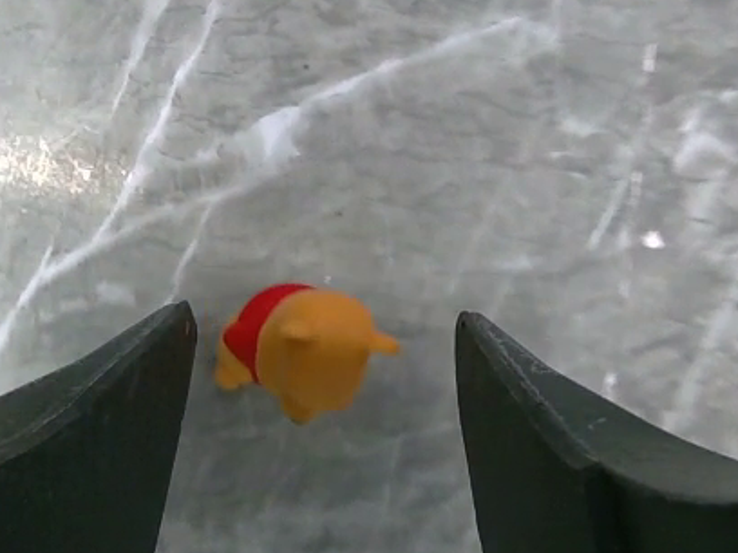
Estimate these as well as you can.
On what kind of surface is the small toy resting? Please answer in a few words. On a grey marbled surface
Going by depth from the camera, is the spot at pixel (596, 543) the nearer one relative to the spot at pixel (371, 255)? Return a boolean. true
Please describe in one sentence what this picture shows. A small orange and red toy resembling a bear lies on a grey marbled surface between the two dark fingers of a gripper.
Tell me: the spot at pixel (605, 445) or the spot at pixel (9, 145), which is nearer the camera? the spot at pixel (605, 445)
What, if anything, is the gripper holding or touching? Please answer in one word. Nothing
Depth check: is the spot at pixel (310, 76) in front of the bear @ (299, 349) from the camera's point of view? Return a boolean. false
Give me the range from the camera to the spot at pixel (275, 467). 18.2cm
